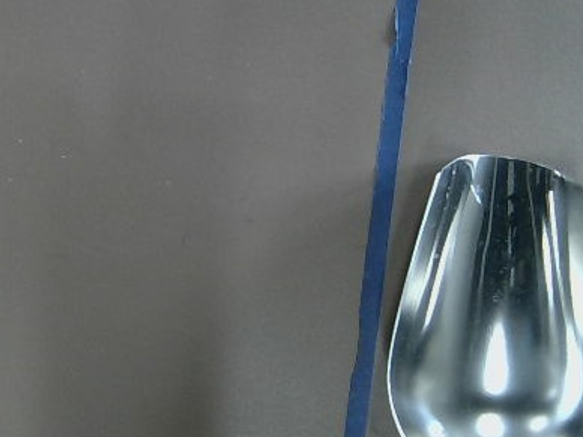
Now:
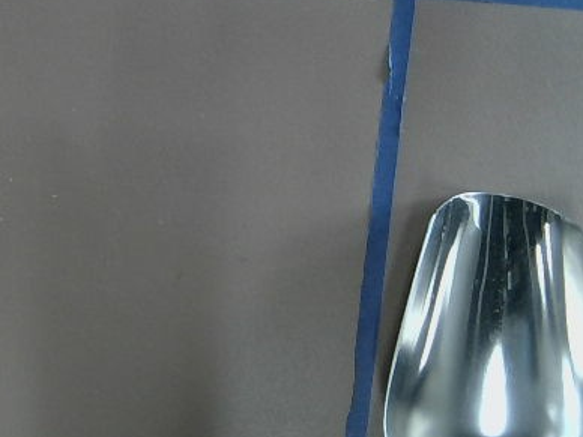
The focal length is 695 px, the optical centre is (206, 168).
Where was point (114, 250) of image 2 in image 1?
[122, 210]
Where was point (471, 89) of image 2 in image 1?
[476, 52]
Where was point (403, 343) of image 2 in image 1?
[406, 303]
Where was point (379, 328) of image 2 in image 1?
[383, 288]
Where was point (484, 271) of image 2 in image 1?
[488, 232]
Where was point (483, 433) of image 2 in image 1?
[485, 391]
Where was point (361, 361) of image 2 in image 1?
[365, 321]
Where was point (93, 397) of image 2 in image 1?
[100, 356]
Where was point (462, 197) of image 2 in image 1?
[466, 159]
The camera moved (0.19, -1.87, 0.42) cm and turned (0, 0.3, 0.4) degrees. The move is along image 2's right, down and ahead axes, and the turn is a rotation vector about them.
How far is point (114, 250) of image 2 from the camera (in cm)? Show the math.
In image 1: (122, 210)
Lens distortion: small
Without the rotation = (122, 210) rotated by (0, -0.3, -0.4) degrees = (119, 211)
Disparity in y = 211 - 250 = -39 px
Pixels from centre = 211 - 168 = 43 px
Depth = (focal length * move down - pixels from centre * move ahead) / disparity = (695 * (-1.87) - 43 * 0.42) / (-39) = (-1299.65 - 18.06) / (-39) = -1317.71 / (-39) = 33.8 cm
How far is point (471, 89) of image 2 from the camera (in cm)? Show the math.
In image 1: (476, 52)
Lens distortion: small
Without the rotation = (476, 52) rotated by (0, -0.3, -0.4) degrees = (471, 50)
Disparity in y = 50 - 89 = -39 px
Pixels from centre = 50 - 168 = -118 px
Depth = (focal length * move down - pixels from centre * move ahead) / disparity = (695 * (-1.87) - (-118) * 0.42) / (-39) = (-1299.65 - (-49.56)) / (-39) = -1250.09 / (-39) = 32.1 cm
